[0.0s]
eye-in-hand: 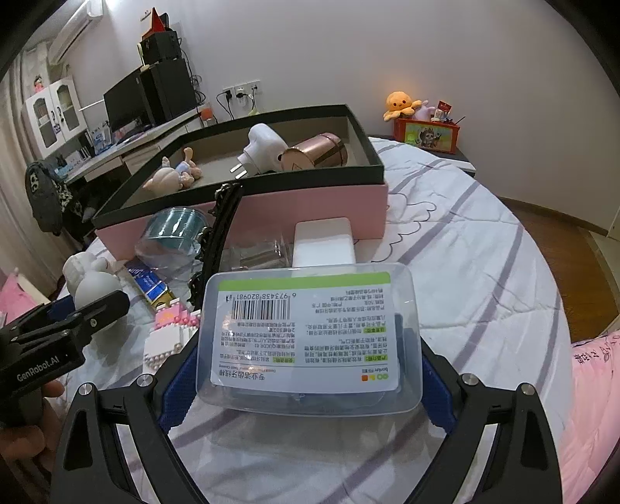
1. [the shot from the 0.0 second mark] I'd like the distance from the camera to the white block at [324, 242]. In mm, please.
From where the picture was taken, the white block at [324, 242] is about 151 millimeters away.
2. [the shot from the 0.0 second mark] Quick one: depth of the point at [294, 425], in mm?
Measured from the camera, the point at [294, 425] is 97 millimeters away.
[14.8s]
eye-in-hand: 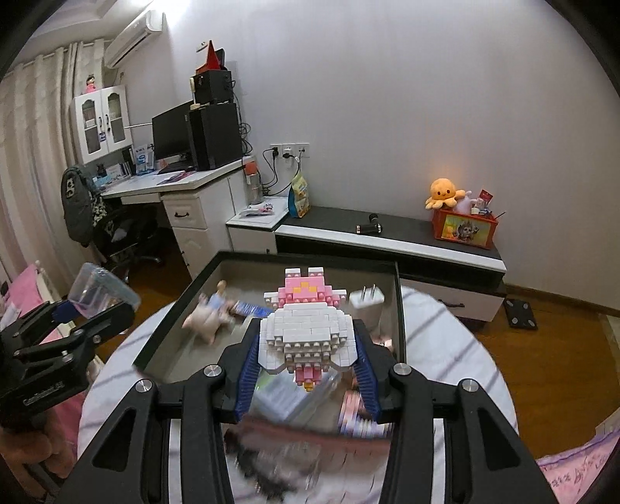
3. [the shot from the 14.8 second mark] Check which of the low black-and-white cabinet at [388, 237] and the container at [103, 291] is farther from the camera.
Between the container at [103, 291] and the low black-and-white cabinet at [388, 237], the one that lies farther from the camera is the low black-and-white cabinet.
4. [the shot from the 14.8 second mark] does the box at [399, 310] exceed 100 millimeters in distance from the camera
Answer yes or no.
Yes
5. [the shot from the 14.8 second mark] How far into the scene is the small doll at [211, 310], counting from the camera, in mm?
Looking through the camera, the small doll at [211, 310] is about 292 millimeters away.
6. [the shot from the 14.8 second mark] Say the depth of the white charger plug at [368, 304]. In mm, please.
The camera's distance to the white charger plug at [368, 304] comes out to 270 millimeters.
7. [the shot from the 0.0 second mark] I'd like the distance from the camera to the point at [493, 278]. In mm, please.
Looking through the camera, the point at [493, 278] is about 132 millimeters away.
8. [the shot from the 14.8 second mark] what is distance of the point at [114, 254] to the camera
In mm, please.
The point at [114, 254] lies at roughly 1450 millimeters from the camera.
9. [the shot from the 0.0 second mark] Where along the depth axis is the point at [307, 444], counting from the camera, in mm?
The point at [307, 444] sits 90 millimeters from the camera.
